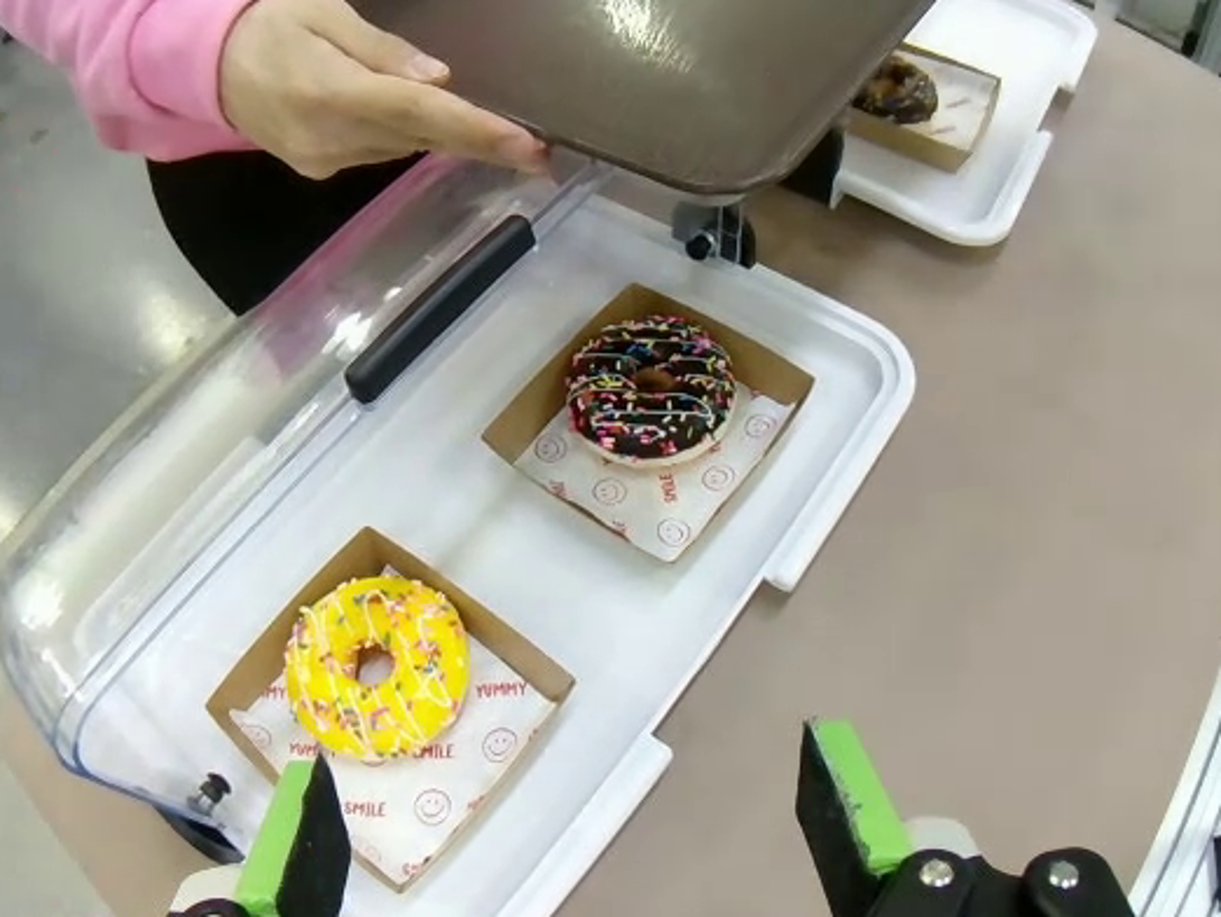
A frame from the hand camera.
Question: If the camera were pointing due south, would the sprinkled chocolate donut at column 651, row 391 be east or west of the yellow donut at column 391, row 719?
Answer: West.

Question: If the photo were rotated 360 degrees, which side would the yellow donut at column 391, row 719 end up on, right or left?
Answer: Left.

